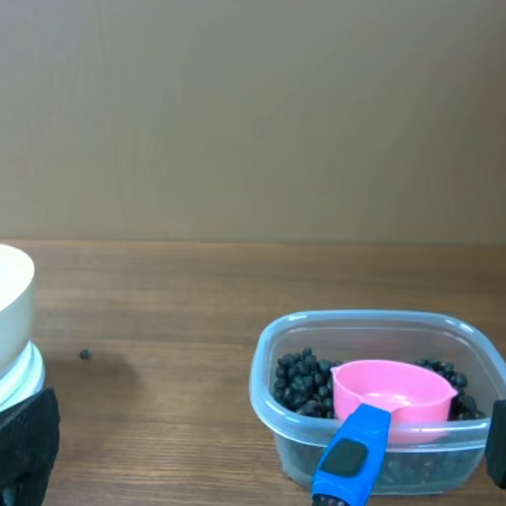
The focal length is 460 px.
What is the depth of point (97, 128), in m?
0.583
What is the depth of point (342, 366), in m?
0.310
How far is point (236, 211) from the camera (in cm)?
62.7
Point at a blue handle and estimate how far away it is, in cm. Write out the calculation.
Position in the image: (346, 475)
Endpoints: (328, 448), (380, 469)
Apparent span = sqrt((380 - 328)^2 + (469 - 448)^2) = 56 px
Actual span ≈ 2.4 cm
Depth = focal length * actual span / apparent span = 460 * 2.4 / 56 = 19.7 cm
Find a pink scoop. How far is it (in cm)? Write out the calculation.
Position in the image: (399, 387)
Endpoints: (333, 392), (454, 392)
Apparent span = 454 - 333 = 121 px
Actual span ≈ 7.5 cm
Depth = focal length * actual span / apparent span = 460 * 7.5 / 121 = 28.5 cm
